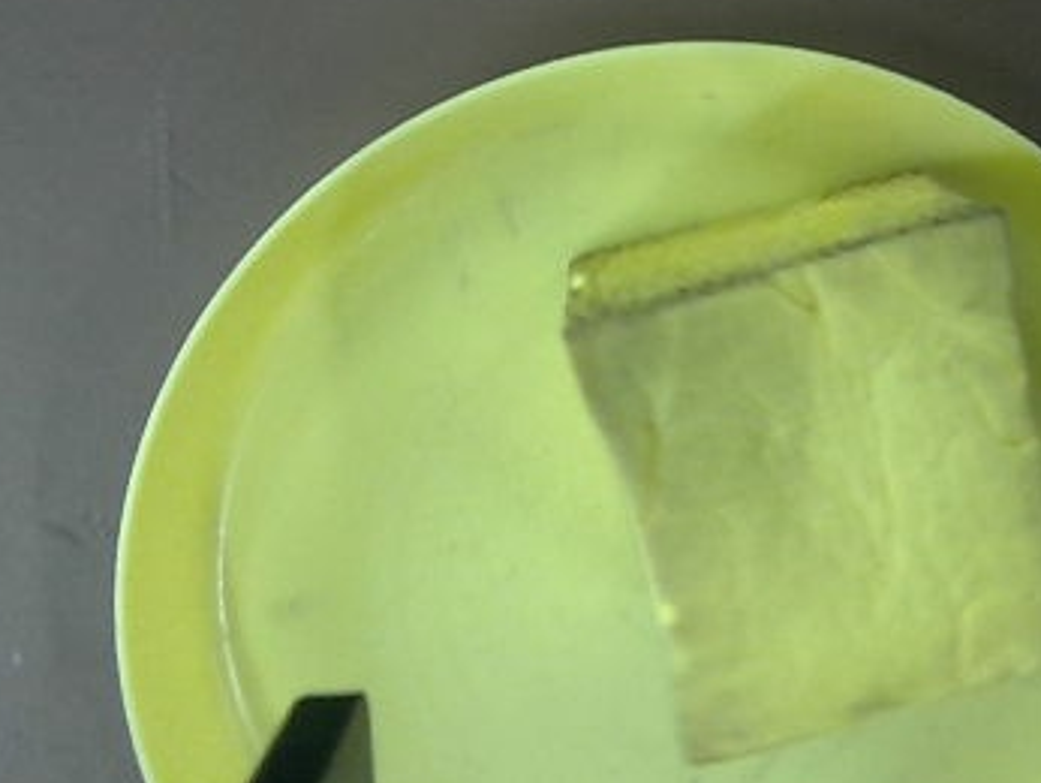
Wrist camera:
### I want to know how far the yellow block is from the camera. Answer in mm. Answer in JSON.
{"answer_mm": 203}

### Width of the yellow block please. Answer in mm. Answer in JSON.
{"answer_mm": 60}

### What's the range from the camera to the yellow plate? Answer in mm. Answer in JSON.
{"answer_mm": 233}

